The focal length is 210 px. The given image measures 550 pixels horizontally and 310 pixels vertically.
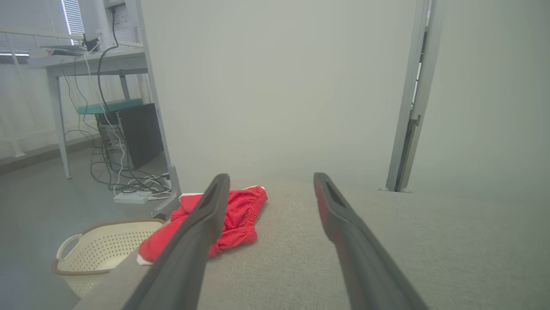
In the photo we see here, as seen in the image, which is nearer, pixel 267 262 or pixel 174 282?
pixel 174 282

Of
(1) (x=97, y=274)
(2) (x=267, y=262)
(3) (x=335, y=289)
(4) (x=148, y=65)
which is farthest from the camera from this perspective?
(4) (x=148, y=65)

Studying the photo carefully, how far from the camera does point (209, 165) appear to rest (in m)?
0.971

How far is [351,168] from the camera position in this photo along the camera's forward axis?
782 millimetres

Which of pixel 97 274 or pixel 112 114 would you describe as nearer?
pixel 97 274

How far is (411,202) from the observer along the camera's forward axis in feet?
1.434

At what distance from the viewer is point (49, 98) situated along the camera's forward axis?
6.031 feet

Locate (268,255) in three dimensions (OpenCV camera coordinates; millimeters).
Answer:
(-10, 151, 306)

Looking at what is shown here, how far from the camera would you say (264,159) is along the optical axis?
0.877 meters

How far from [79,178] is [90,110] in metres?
0.586

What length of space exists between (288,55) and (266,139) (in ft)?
1.040

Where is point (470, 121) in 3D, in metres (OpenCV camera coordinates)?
(0.592, -0.092, 0.626)

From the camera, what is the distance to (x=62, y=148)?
1378mm

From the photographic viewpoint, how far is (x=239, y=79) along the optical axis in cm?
79.6

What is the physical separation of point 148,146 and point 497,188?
203.7 cm

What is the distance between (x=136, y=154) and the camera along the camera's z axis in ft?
5.198

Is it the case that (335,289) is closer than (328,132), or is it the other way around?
(335,289)

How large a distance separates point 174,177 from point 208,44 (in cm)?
64.2

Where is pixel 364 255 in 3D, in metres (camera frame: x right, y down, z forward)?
(0.026, 0.031, 0.062)

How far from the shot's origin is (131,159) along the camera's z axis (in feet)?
5.042

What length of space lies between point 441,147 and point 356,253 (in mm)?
797

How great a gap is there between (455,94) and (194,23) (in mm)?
904

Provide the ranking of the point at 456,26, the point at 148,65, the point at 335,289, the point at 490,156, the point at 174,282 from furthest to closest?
the point at 148,65 → the point at 490,156 → the point at 456,26 → the point at 335,289 → the point at 174,282
